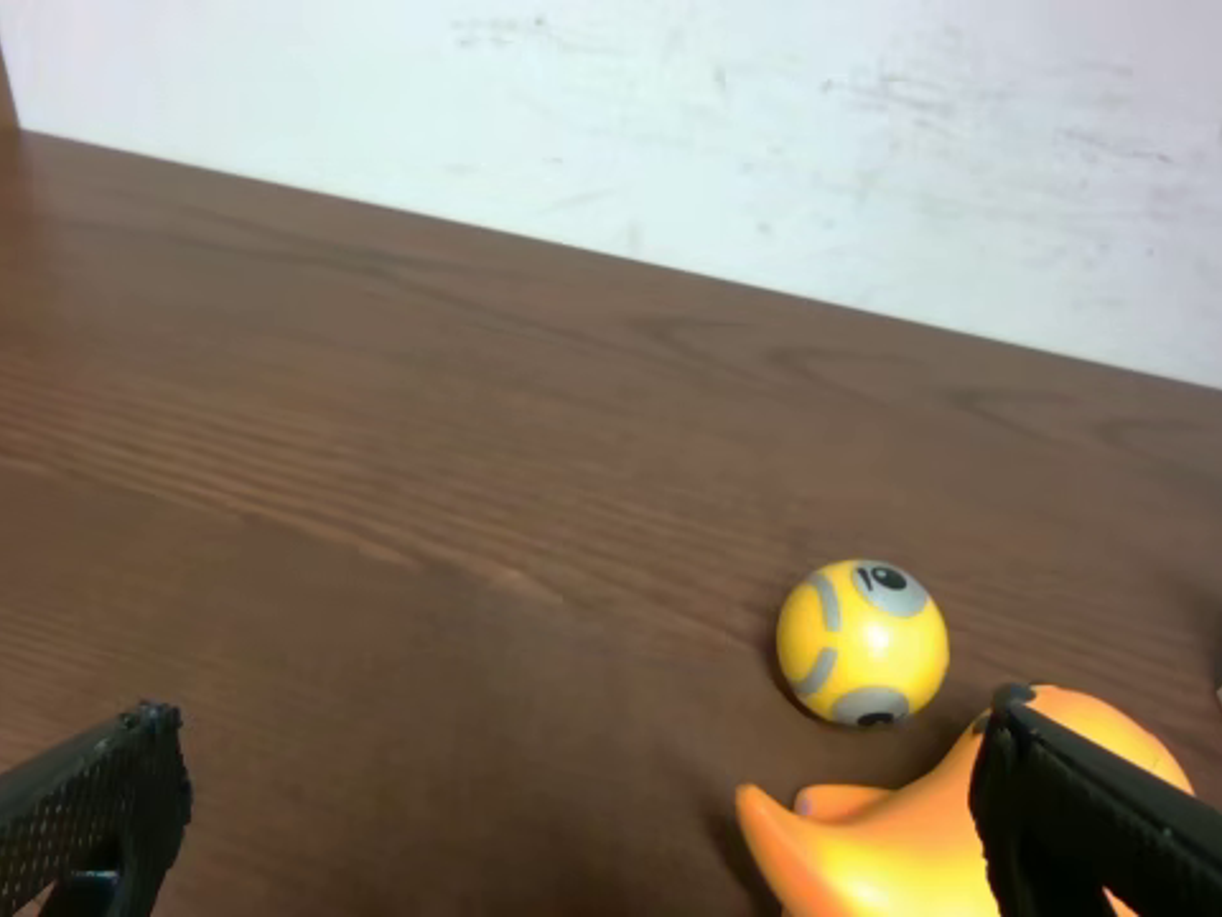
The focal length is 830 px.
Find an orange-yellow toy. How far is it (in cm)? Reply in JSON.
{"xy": [877, 852], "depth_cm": 20.3}
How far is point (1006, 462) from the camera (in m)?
0.47
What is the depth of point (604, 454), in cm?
41.7
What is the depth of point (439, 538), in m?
0.35
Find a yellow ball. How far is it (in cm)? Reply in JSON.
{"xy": [859, 622], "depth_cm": 27.3}
